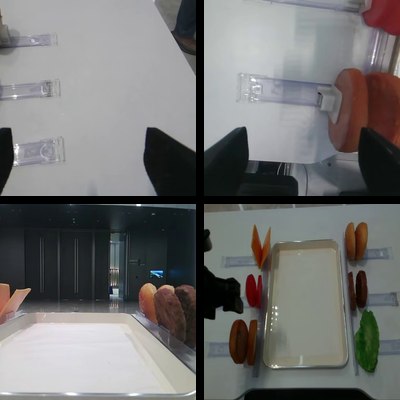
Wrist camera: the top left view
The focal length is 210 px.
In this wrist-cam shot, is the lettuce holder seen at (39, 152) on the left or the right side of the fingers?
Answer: Left!
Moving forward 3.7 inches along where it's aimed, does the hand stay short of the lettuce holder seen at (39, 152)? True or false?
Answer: true
